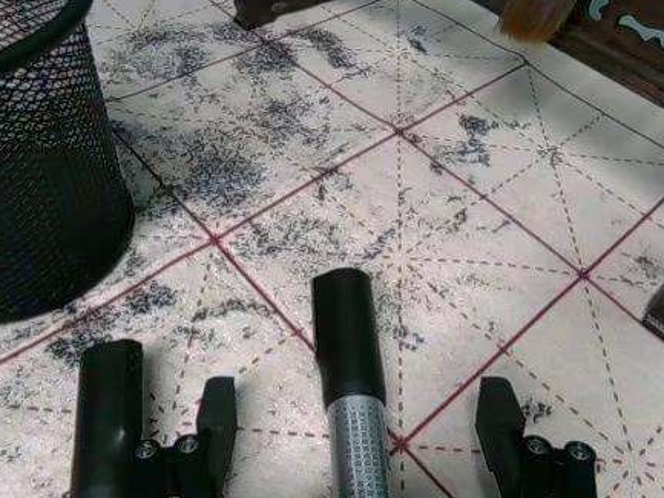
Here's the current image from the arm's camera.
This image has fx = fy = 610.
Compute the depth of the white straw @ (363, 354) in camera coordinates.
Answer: not in the image
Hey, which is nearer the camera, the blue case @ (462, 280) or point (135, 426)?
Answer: not in view
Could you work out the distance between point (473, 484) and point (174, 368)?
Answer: 98 mm
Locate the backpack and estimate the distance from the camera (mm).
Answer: not found
